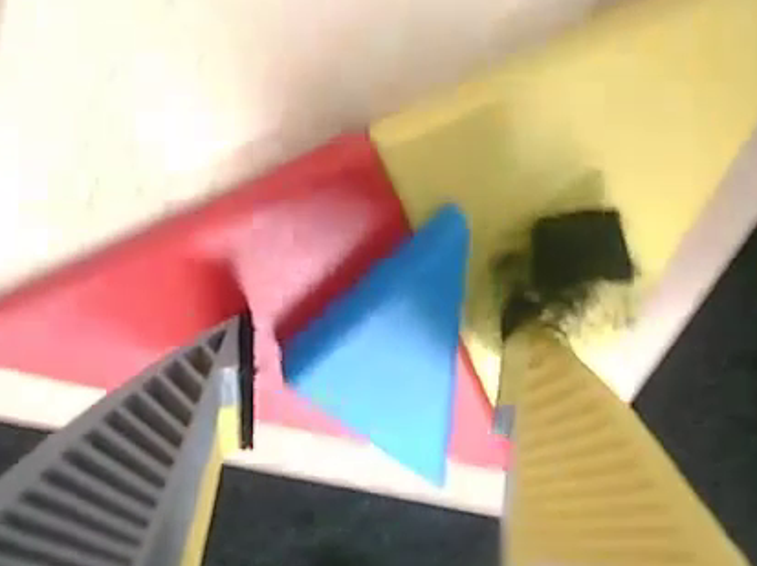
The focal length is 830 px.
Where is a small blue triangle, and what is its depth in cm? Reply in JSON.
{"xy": [371, 361], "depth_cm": 12.1}
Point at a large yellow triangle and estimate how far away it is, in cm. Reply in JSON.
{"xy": [631, 110], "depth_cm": 11.1}
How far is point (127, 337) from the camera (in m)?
0.12
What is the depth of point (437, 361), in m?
0.12
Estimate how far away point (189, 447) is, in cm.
10.0
